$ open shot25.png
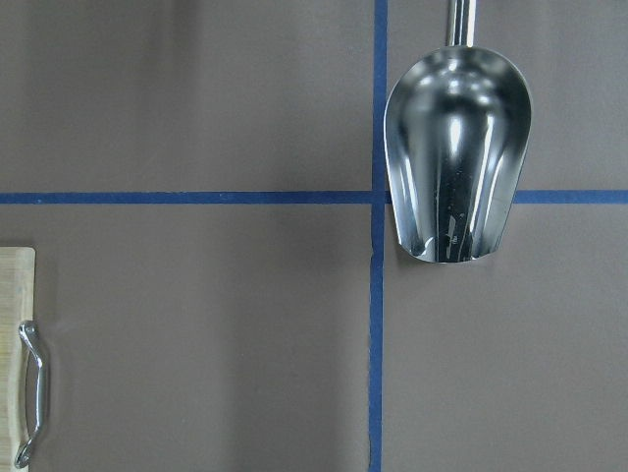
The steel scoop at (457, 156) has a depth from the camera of 0.313 m.
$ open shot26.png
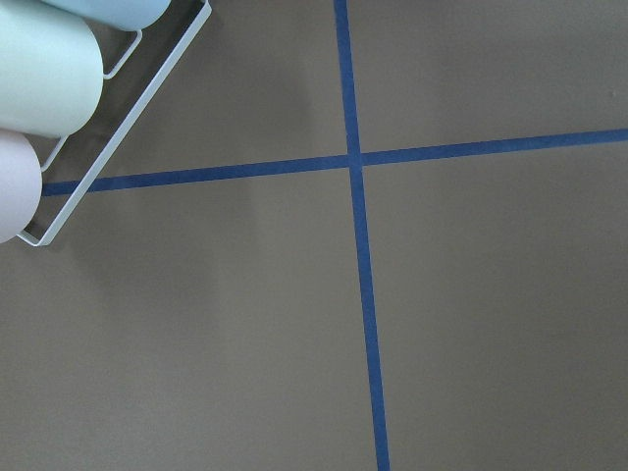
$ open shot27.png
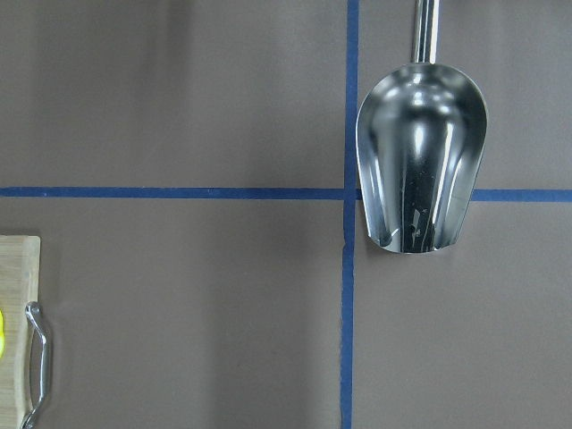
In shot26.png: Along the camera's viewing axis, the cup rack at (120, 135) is 0.346 m out.
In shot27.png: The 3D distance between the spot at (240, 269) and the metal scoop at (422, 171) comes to 0.174 m.
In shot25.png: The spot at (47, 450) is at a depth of 0.380 m.
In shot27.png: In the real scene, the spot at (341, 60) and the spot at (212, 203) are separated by 0.172 m, point to point.
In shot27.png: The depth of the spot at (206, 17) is 0.385 m.
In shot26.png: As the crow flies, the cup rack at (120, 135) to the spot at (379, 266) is 0.222 m.
